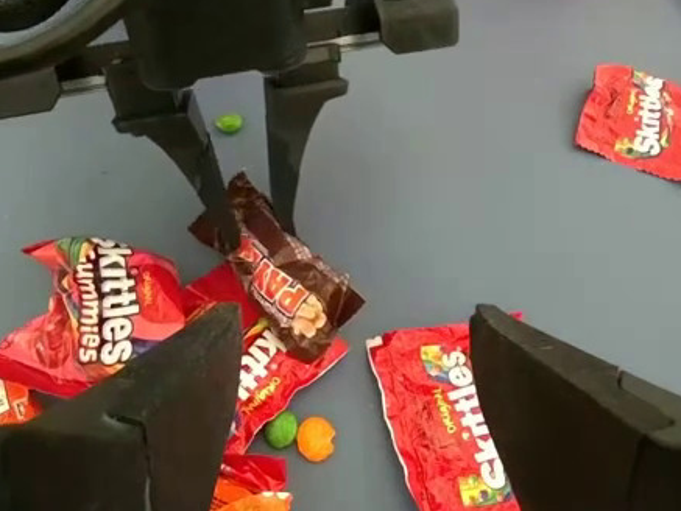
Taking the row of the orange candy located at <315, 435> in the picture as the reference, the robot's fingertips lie above it.
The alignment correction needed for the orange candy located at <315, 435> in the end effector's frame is 1.0 cm left and 9.0 cm down.
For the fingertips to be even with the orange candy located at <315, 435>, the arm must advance 6.5 cm.
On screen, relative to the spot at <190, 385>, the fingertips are higher.
